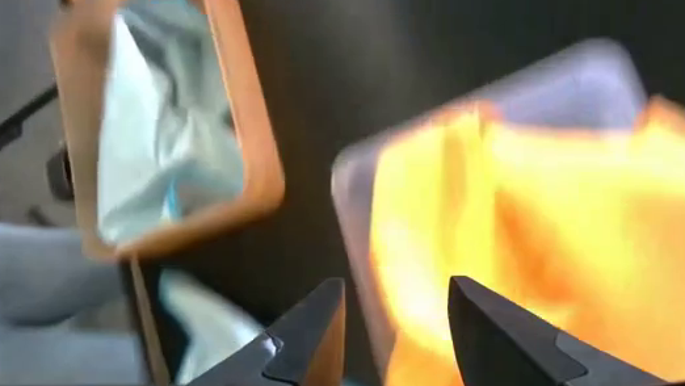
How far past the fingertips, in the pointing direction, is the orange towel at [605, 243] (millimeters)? around 71 millimeters
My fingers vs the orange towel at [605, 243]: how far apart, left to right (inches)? 3.6 inches to the right
